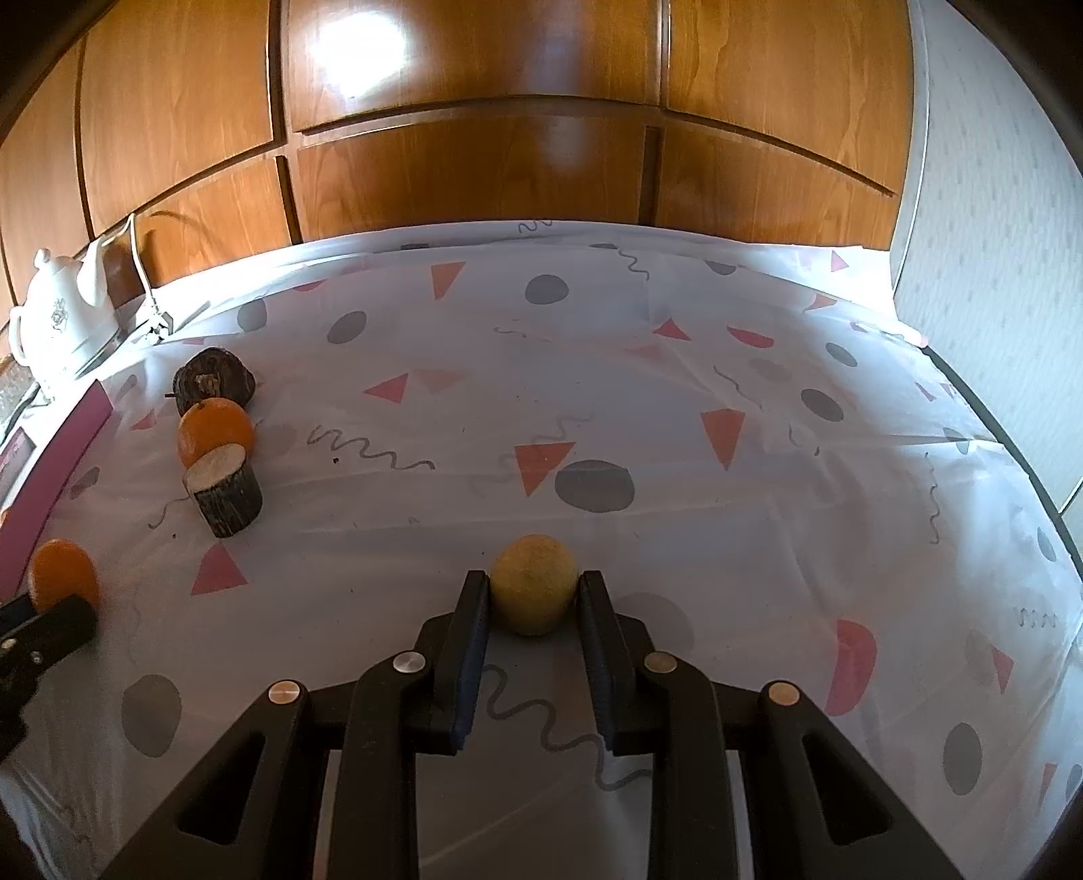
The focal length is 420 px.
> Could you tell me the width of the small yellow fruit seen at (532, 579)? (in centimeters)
2.4
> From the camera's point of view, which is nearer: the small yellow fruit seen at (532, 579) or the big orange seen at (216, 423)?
small yellow fruit
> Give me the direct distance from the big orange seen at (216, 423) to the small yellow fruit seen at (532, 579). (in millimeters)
153
